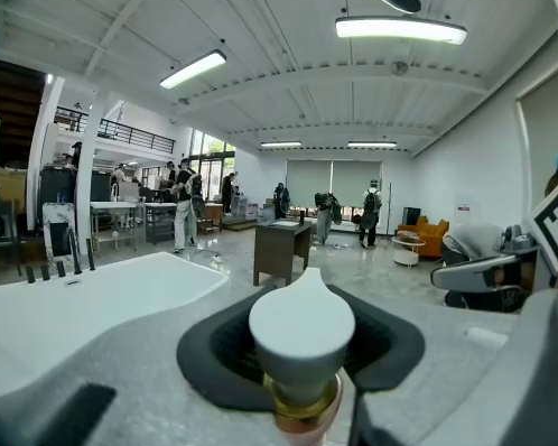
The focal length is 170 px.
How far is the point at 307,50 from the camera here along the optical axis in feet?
4.66

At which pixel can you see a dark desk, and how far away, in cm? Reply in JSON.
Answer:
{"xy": [280, 249], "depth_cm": 185.6}

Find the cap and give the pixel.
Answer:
(303,325)

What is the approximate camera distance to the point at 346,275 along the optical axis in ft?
7.85

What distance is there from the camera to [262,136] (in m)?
4.47

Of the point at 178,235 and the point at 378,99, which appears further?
the point at 178,235

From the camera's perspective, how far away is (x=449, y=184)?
2.49 metres

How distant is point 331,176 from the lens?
5498 millimetres

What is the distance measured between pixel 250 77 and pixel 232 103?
99.1cm

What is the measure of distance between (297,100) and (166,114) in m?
2.75

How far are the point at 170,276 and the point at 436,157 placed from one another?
5.36 m

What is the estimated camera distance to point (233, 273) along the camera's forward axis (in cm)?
233.0

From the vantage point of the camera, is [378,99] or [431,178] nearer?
[378,99]

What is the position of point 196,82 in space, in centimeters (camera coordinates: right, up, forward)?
(-146.8, 229.5, 216.8)

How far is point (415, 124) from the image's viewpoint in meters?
2.65

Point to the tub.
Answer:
[75,297]

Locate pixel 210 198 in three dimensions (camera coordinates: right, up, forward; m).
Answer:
(-2.725, 0.907, 6.473)

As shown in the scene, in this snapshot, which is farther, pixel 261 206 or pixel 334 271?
pixel 261 206

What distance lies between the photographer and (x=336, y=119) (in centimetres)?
316.1

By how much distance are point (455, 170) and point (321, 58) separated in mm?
3345
